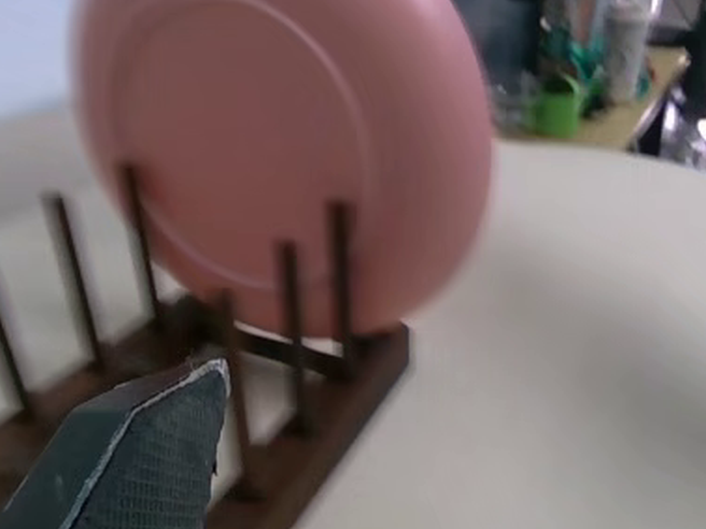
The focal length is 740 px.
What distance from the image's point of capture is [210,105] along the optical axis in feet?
0.998

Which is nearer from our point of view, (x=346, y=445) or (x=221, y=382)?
(x=221, y=382)

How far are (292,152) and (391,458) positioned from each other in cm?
12.7

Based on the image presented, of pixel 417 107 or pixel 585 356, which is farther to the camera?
pixel 585 356

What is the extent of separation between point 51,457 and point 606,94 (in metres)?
1.350

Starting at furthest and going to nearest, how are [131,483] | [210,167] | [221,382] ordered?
[210,167]
[221,382]
[131,483]

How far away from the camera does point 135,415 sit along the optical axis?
7.6 cm

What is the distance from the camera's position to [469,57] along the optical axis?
26.5 centimetres

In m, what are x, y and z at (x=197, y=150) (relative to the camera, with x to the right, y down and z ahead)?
(-0.064, -0.047, 0.320)

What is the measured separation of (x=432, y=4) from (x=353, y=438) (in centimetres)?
16.9

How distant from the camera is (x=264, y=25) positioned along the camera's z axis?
273mm

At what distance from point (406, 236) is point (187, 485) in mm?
207

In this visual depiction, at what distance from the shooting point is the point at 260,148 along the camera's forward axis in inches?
11.88

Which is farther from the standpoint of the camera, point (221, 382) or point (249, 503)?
point (249, 503)

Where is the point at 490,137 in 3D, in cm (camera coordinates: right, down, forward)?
(5.2, -4.8, 28.0)

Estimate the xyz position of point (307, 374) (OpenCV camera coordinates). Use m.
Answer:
(-0.019, 0.048, 0.320)

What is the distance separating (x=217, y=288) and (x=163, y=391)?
27.0cm

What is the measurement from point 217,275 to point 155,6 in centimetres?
11.7

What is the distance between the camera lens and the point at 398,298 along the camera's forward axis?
1.007 feet

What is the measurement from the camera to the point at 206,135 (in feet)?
1.028

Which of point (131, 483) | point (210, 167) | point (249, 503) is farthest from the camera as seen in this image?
point (210, 167)

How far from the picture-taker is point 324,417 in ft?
0.963

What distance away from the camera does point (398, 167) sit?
10.72 inches
